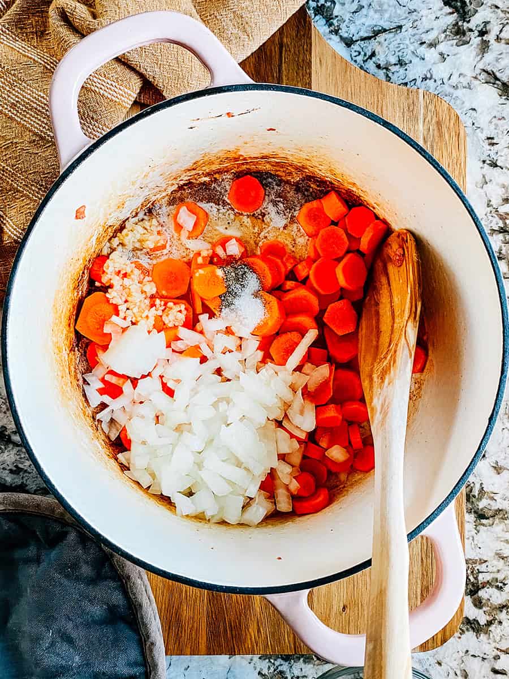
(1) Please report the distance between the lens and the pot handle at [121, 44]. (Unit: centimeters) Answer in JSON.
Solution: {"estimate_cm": 47.5}
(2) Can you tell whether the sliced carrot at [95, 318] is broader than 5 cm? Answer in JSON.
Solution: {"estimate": false}
